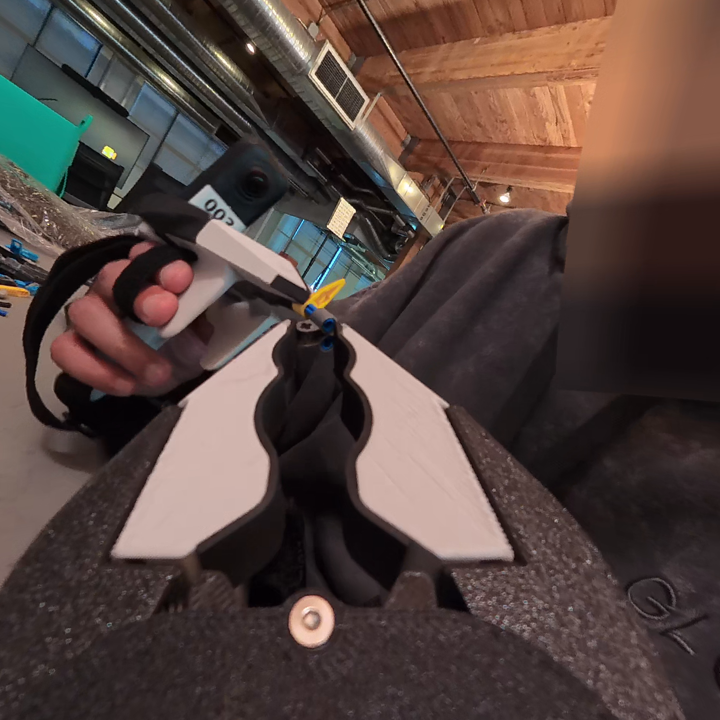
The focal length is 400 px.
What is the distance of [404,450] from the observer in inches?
3.29

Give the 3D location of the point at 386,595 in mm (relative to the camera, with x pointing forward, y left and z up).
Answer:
(252, -14, -150)

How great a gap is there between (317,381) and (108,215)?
0.956m

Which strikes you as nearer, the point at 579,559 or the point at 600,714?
the point at 600,714

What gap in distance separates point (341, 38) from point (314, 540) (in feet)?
16.974

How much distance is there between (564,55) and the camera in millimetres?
2834

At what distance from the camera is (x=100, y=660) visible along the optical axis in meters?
0.044

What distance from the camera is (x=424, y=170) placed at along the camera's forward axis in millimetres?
4997

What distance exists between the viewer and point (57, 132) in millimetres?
1113

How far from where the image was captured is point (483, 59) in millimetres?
3252

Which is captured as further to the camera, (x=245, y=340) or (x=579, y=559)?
(x=245, y=340)

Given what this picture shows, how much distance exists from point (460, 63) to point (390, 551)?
4.194 m

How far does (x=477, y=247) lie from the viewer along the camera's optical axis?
0.386 meters

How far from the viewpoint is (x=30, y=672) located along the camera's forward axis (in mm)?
45

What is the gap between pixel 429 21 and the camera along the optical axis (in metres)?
3.453

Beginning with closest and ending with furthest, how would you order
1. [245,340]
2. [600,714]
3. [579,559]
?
1. [600,714]
2. [579,559]
3. [245,340]

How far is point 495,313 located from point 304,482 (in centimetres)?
21.2

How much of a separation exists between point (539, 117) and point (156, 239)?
4.350 meters

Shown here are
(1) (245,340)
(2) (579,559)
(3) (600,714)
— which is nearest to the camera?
(3) (600,714)

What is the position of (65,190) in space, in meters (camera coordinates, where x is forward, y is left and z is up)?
(2.713, 2.188, 1.247)

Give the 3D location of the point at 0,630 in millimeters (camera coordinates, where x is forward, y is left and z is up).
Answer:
(48, 49, -37)

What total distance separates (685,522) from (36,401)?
35.0 centimetres
